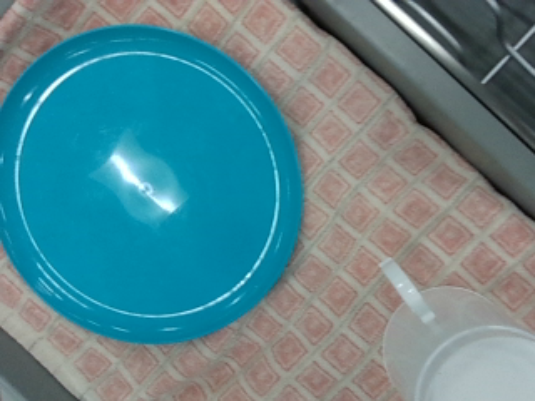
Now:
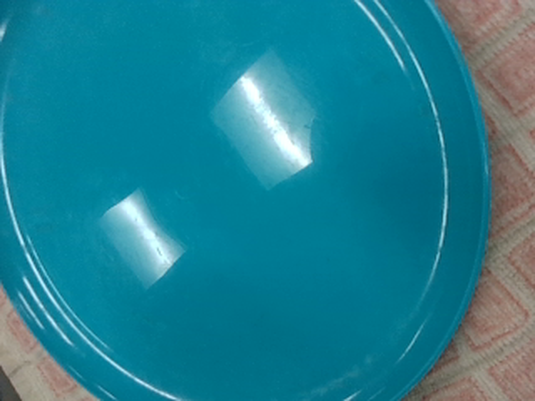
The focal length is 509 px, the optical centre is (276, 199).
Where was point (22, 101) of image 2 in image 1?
[28, 158]
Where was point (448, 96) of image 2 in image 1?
[273, 121]
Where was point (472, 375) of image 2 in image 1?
[310, 252]
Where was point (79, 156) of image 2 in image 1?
[72, 185]
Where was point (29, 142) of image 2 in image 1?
[34, 183]
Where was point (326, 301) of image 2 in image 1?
[234, 234]
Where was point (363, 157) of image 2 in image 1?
[240, 156]
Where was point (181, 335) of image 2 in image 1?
[152, 279]
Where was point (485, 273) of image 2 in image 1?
[305, 200]
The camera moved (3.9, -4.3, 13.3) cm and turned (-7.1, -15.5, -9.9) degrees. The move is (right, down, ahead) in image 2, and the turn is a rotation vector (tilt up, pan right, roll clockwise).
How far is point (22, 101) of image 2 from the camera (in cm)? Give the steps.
Same point in image 1: (28, 158)
Lens distortion: small
Without the rotation = (28, 158) rotated by (7.1, 15.5, 9.9) degrees = (193, 71)
Disparity in x = 193 - 22 = 171 px
Pixels from centre = 193 - 276 = -83 px
Depth = (focal length * move right - pixels from centre * move ahead) / disparity = (509 * 3.9 - (-83) * 13.3) / 171 = (1985.1 - (-1103.9)) / 171 = 3089 / 171 = 18.1 cm
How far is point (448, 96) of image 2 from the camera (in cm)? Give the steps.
Same point in image 1: (273, 121)
Lens distortion: small
Without the rotation = (273, 121) rotated by (7.1, 15.5, 9.9) degrees = (436, 63)
Disparity in y = 63 - 96 = -33 px
Pixels from centre = 63 - 199 = -136 px
Depth = (focal length * move down - pixels from centre * move ahead) / disparity = (509 * (-4.3) - (-136) * 13.3) / (-33) = (-2188.7 - (-1808.8)) / (-33) = -379.9 / (-33) = 11.5 cm
